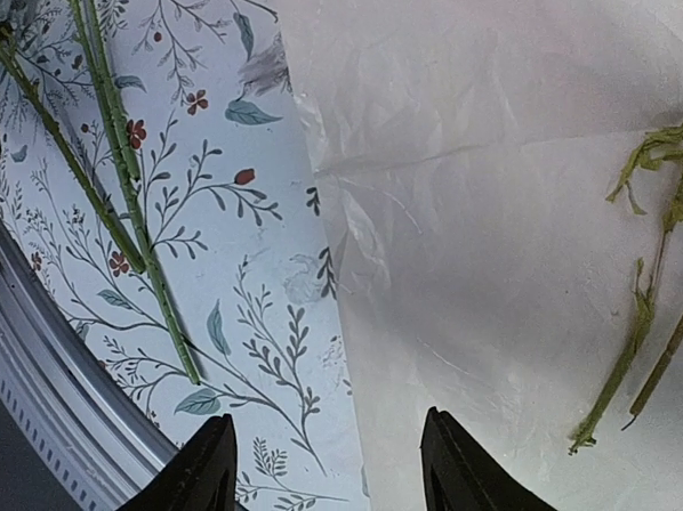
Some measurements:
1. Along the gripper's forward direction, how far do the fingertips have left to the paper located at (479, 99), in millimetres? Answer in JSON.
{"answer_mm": 95}
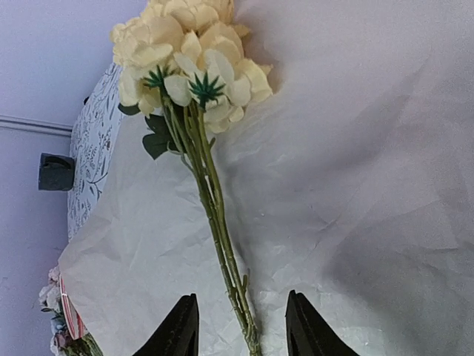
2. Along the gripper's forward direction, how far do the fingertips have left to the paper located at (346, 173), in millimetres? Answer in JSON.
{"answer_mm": 32}
